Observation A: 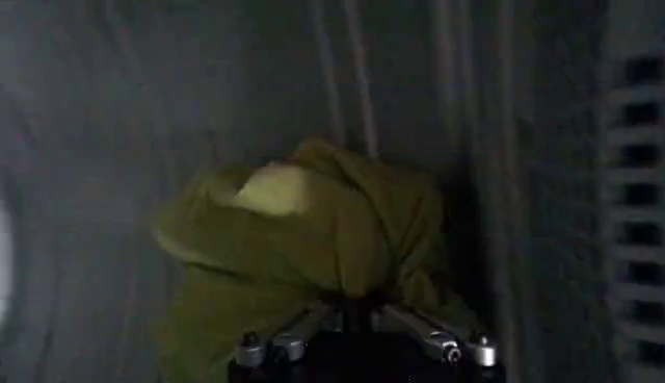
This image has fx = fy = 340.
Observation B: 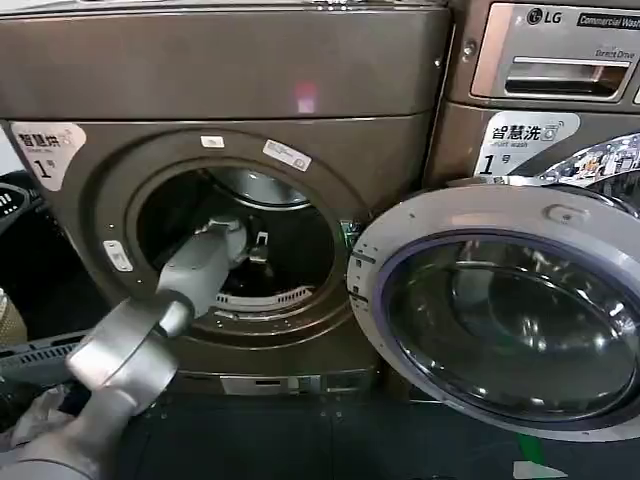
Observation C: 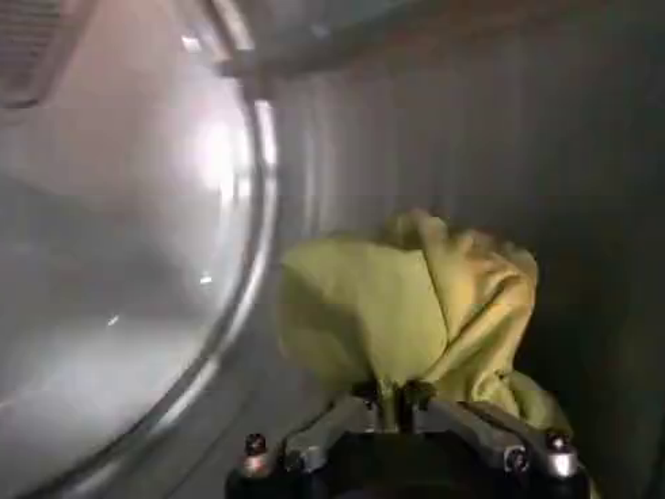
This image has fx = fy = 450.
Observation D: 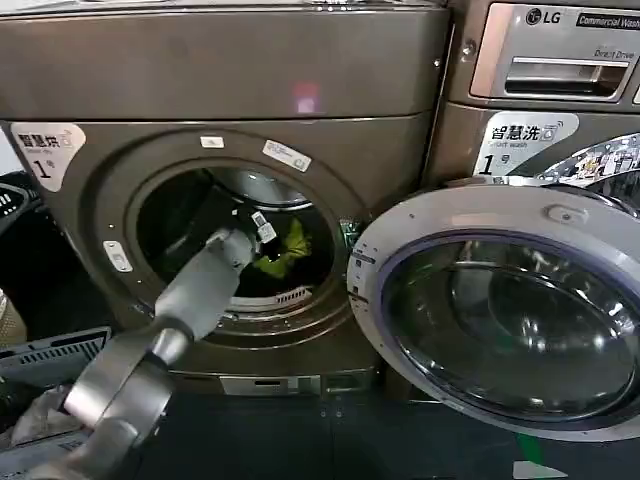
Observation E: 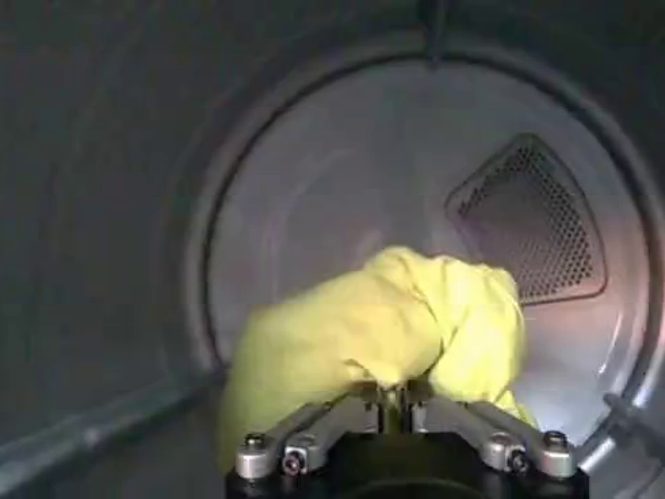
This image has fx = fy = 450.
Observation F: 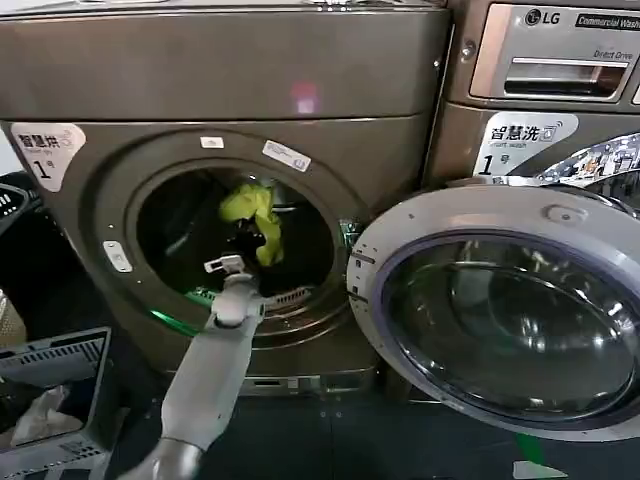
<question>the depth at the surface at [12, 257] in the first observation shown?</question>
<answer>It's roughly 38.2 cm from the lens.</answer>
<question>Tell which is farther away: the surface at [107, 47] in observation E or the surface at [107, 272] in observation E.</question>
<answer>The surface at [107, 272] in observation E is farther.</answer>
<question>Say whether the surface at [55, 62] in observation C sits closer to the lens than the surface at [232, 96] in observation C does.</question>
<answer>Yes.</answer>
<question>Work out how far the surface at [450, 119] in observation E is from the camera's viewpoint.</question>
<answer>Maybe 60.2 cm.</answer>
